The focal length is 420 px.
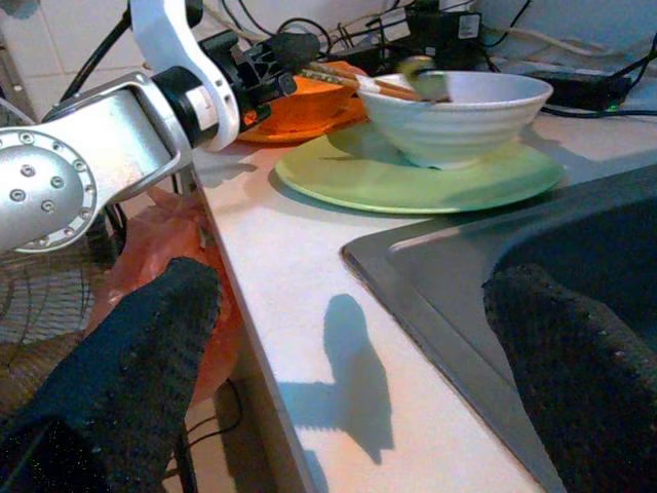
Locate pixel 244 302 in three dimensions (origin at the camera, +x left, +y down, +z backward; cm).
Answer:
(4.6, 3.4, -23.1)

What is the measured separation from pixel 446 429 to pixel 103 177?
20.5 cm

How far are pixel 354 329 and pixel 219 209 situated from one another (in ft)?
0.590

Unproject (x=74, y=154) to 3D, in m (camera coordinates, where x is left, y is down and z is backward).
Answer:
(0.129, -0.045, -0.209)

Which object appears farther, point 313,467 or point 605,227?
point 605,227

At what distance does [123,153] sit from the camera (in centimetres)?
22.9

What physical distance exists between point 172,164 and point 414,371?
18.0cm

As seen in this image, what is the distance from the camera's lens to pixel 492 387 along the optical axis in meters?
0.162

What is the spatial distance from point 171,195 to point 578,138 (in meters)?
0.488

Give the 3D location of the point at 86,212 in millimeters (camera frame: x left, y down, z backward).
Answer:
(125, -16, -213)

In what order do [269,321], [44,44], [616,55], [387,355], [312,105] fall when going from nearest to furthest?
[387,355] → [269,321] → [312,105] → [616,55] → [44,44]

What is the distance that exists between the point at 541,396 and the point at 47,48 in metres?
0.860

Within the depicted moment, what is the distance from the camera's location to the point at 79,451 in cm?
5.5

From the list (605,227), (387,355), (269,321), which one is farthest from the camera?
(605,227)

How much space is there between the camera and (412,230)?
270 millimetres

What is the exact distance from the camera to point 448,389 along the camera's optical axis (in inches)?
6.40

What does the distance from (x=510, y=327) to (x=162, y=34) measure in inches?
10.19

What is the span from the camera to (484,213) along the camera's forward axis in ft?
0.941

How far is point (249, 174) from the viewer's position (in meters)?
0.390

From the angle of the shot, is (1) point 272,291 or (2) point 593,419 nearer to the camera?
(2) point 593,419

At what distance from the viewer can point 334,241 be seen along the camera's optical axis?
0.888ft

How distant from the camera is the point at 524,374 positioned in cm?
8.7

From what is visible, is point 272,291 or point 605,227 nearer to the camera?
point 272,291
